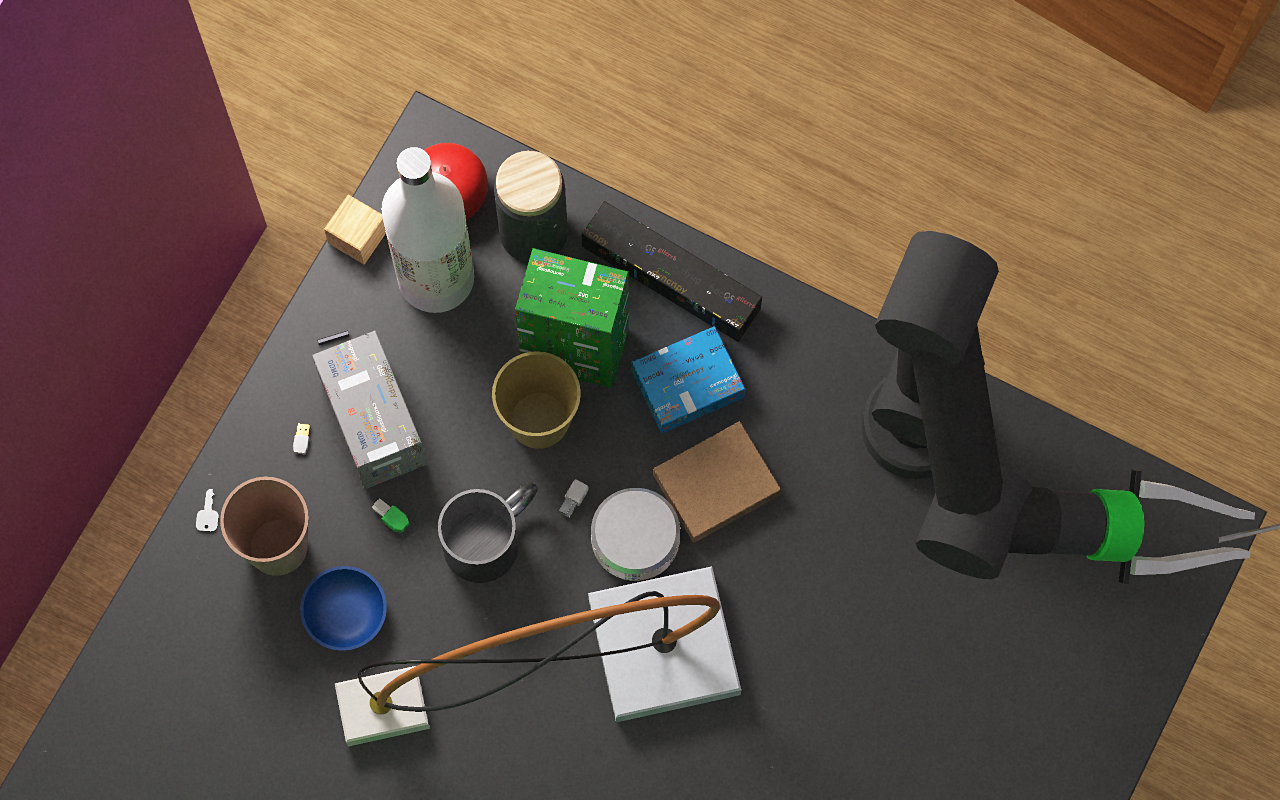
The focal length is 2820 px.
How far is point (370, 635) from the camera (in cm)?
266.8
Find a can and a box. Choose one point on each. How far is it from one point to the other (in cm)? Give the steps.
Can: pixel (635, 534), depth ≈ 267.9 cm
Box: pixel (574, 314), depth ≈ 260.1 cm
Difference in the image plane ≈ 21.4 cm
Depth difference = 267.9 - 260.1 = 7.8 cm
Straight-line distance = sqrt(difference in the image plane^2 + depth difference^2) = sqrt(21.4^2 + 7.8^2) = 22.8 cm
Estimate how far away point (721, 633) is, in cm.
265.9
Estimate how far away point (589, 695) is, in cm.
267.0
